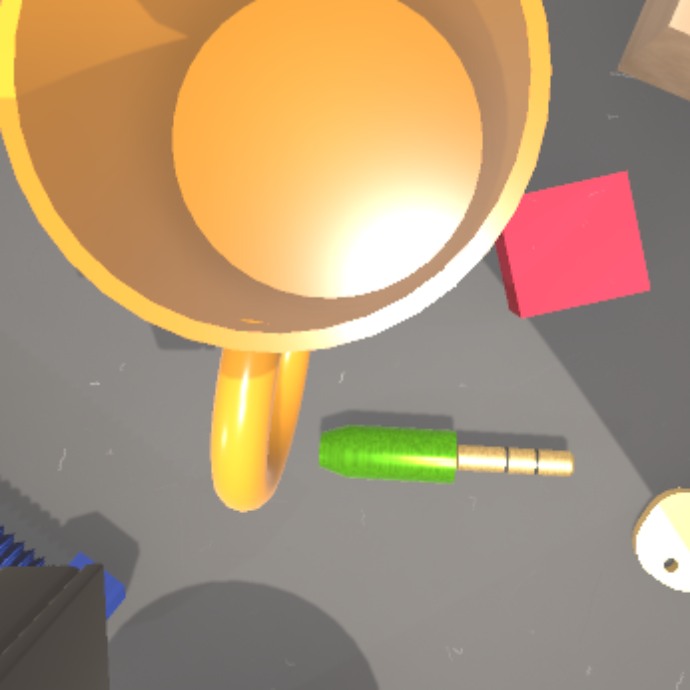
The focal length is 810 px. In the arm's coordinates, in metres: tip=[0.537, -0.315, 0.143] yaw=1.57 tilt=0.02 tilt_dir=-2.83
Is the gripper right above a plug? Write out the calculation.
Plug: pixel (427, 455)
Spot straight below the gripper: (449, 456)
Error right in the image ≈ -0.005 m
Error up in the image ≈ 0.000 m
Image right, in the arm's axes = (cos(yaw), sin(yaw)) = (cos(1.57), sin(1.57)) = (0.001, 1.000)
Image up, in the arm's axes = (-sin(yaw), cos(yaw)) = (-1.000, 0.001)
Move = error right × image right + error up × image up = -0.005 × (0.001, 1.000) + 0.000 × (-1.000, 0.001) = (0.000, -0.005) m
New position = tip + move = (0.537, -0.315) + (0.000, -0.005) = (0.537, -0.320) m
Length of the move = √(0.000² + (-0.005)²) = 0.005 m
Lined up (within 0.02 m)? 0.005 < 0.02, so yes
